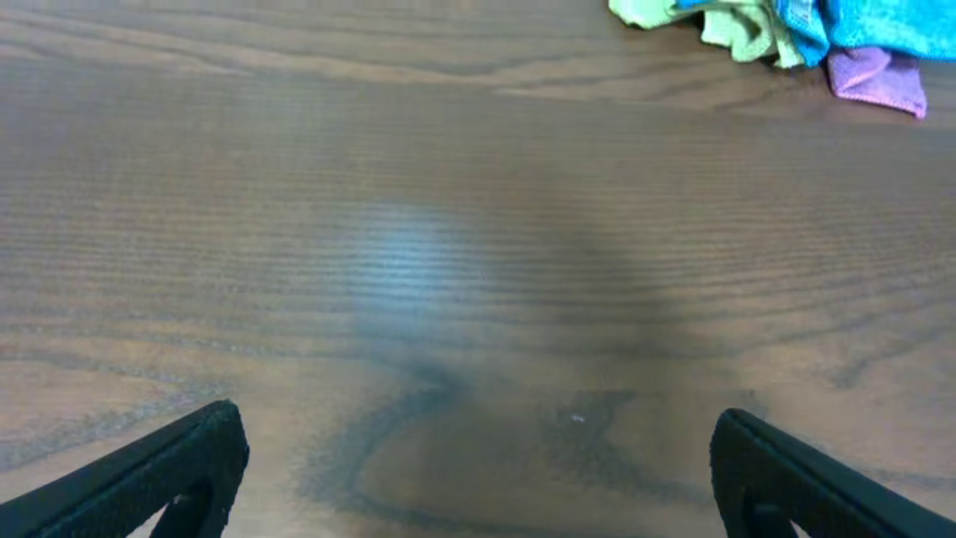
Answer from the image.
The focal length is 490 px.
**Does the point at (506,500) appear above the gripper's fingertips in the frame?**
no

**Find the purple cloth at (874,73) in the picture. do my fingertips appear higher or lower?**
lower

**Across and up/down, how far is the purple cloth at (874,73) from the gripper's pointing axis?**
right: 264 millimetres and up: 55 millimetres

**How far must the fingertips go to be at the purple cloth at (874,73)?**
roughly 383 millimetres

